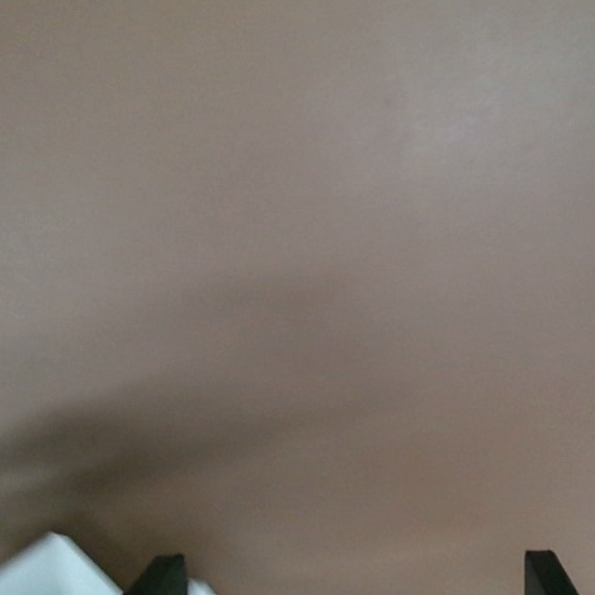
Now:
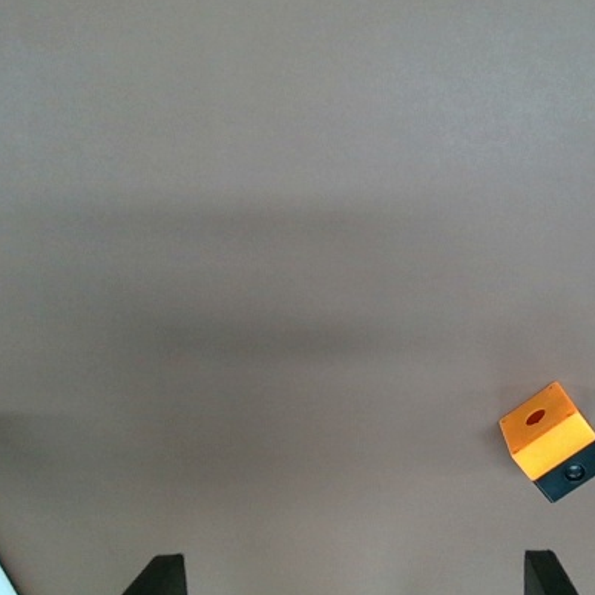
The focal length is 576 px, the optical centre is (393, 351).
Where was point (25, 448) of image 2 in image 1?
[266, 516]
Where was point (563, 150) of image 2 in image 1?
out of view
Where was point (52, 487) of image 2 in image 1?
[298, 549]
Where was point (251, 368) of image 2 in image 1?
[483, 367]
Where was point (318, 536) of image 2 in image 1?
[574, 523]
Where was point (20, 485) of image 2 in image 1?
[265, 556]
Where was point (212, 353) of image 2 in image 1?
[443, 363]
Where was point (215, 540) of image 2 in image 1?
[472, 557]
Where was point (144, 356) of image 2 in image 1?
[374, 385]
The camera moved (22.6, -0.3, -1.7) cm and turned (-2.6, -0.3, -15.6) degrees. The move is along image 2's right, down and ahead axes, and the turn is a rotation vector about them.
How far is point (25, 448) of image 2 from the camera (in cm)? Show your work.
Match in image 1: (266, 516)
Lens distortion: small
With the camera's turn undone = (266, 516) rotated by (2.6, 0.3, 15.6) degrees = (235, 449)
Disparity in x = 235 − 25 = 210 px
Pixels from centre = 235 − 393 = -158 px
Depth = (focal length × move right − pixels from centre × move ahead) / disparity = (576 × 22.6 − (-158) × (-1.7)) / 210 = (13017.6 − 268.6) / 210 = 12749 / 210 = 60.7 cm
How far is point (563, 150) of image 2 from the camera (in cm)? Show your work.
Match in image 1: out of view, so can't triangulate
Depth by eye ≈ 50.0 cm
